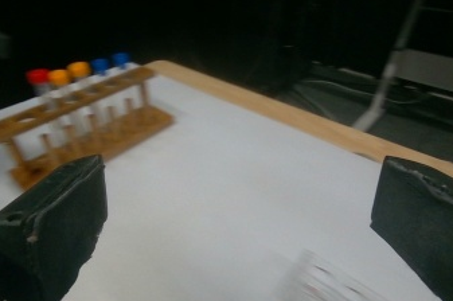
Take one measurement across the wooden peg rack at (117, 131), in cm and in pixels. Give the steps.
Real size ≈ 19.7 cm
Edge pixels: (11, 154), (150, 103)
Size in pixels = sqrt((150 - 11)^2 + (154 - 103)^2) = 148 px
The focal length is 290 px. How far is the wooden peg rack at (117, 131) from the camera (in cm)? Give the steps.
Distance from the camera = focal length * real size / size in pixels = 290 * 19.7 / 148 = 38.6 cm
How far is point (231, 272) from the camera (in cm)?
28.7
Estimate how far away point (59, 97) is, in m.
0.377
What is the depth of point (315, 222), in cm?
33.5
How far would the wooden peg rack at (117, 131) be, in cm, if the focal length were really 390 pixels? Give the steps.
Distance from the camera = focal length * real size / size in pixels = 390 * 19.7 / 148 = 51.9 cm
